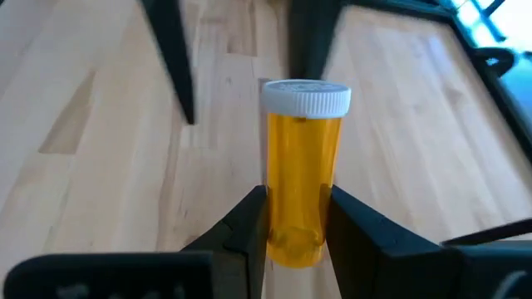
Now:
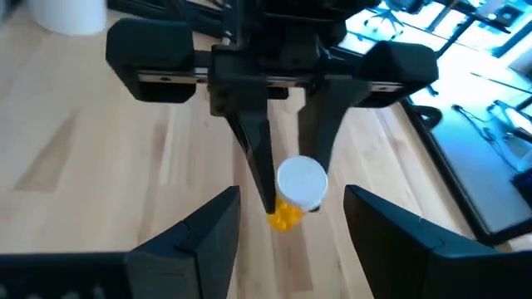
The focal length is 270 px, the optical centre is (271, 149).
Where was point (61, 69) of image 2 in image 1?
[77, 27]
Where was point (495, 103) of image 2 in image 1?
out of view
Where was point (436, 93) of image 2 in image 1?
[503, 39]
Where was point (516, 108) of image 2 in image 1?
out of view
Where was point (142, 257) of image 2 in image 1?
on the gripper
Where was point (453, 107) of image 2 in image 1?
[524, 54]
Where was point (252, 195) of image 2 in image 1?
hidden
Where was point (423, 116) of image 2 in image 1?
[489, 61]
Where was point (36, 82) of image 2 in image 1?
[53, 43]
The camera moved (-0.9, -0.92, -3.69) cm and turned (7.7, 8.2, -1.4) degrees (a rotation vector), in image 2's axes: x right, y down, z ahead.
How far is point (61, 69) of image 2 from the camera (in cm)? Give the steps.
Match in image 1: (77, 27)
Lens distortion: small
Without the rotation = (77, 27) rotated by (-7.7, -8.2, 1.4) degrees = (28, 51)
Shift in x = 28 - 61 = -33 px
Pixels from centre = 28 - 271 = -243 px
Depth = (focal length · move right - pixels from centre · move ahead) / shift = (270 · (-0.9) - (-243) · (-3.69)) / (-33) = (-243 - 896.67) / (-33) = -1139.67 / (-33) = 34.5 cm
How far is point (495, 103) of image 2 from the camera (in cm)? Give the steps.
Match in image 1: out of view, so can't triangulate
Depth by eye ≈ 312.1 cm
